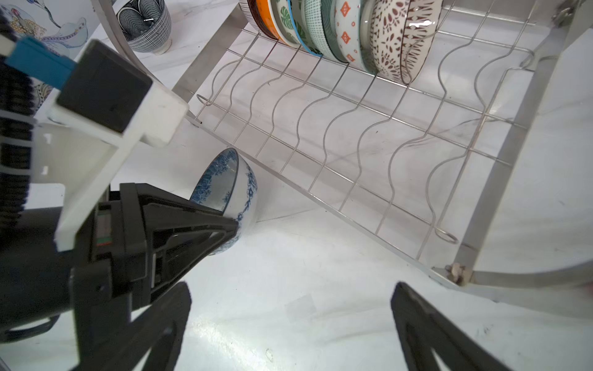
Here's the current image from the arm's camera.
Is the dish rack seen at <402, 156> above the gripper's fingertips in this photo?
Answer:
Yes.
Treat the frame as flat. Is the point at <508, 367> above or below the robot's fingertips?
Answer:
Below.
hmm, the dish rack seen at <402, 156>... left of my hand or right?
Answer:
Right.
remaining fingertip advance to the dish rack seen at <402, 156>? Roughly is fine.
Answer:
7 inches.
